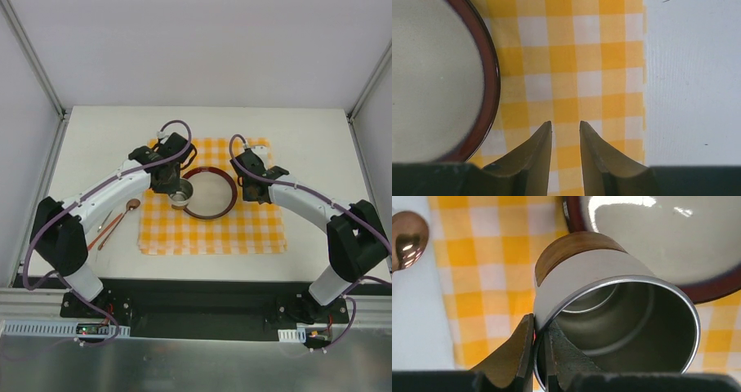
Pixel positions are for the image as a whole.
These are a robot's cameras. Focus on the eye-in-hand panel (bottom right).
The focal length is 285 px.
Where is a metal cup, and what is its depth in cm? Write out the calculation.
Location: (591, 275)
Opposite edges: (534, 312), (687, 297)
Apparent size = √((687 − 534)² + (312 − 297)²) = 154 px
Real size ≈ 6.7 cm
Depth = focal length × real size / apparent size = 285 × 6.7 / 154 = 12.4 cm
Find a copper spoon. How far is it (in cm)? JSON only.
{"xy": [406, 242], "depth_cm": 25.8}
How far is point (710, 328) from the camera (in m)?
0.279
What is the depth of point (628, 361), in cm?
16.5
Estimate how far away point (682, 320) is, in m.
0.137
